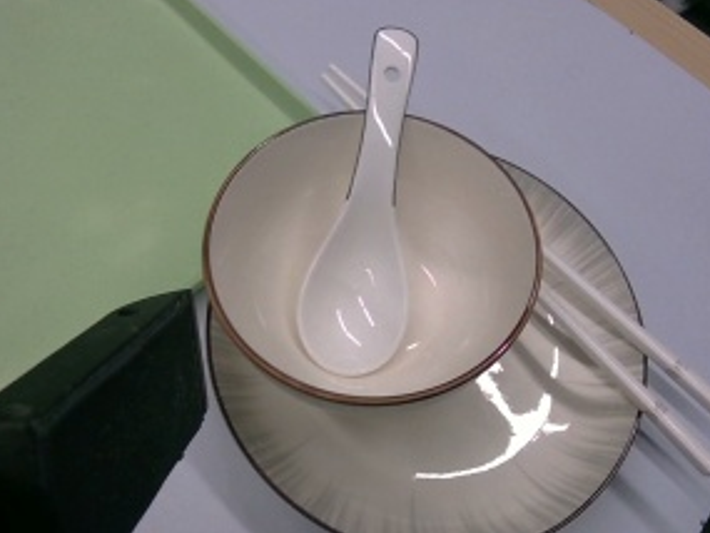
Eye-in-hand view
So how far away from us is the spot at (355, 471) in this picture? 20.5 centimetres
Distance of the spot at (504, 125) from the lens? 31.4 centimetres
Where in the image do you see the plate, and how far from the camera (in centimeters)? (439, 489), 20.7 centimetres
